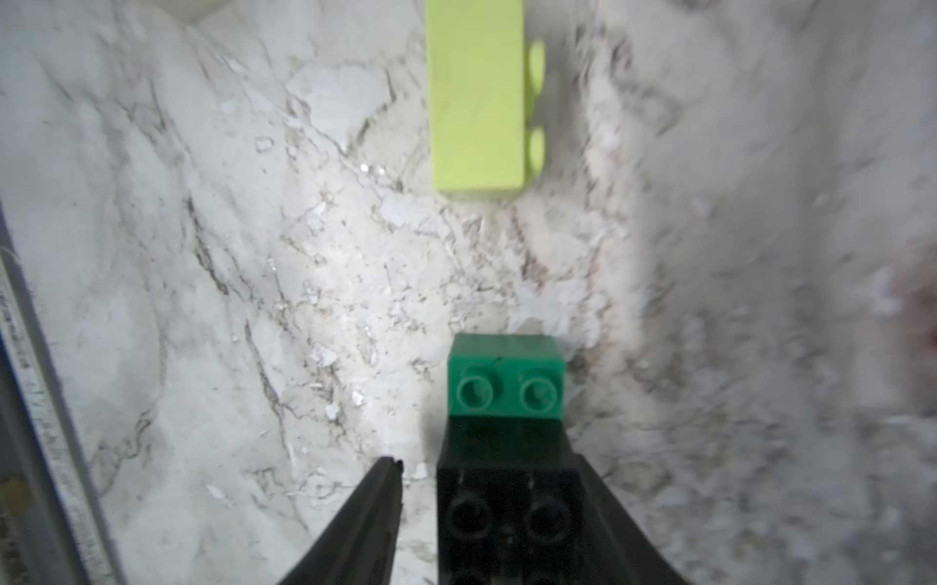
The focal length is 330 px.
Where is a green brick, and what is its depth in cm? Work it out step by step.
Location: (507, 385)
Edges: (448, 374), (563, 379)
Apparent size = √((563 - 448)² + (379 - 374)²) = 115 px
Real size ≈ 3.2 cm
Depth = focal length × real size / apparent size = 330 × 3.2 / 115 = 9.2 cm
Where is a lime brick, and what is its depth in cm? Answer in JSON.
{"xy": [477, 95], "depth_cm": 6.6}
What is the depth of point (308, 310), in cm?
10.8
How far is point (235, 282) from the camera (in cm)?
10.8
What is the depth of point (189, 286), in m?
0.11
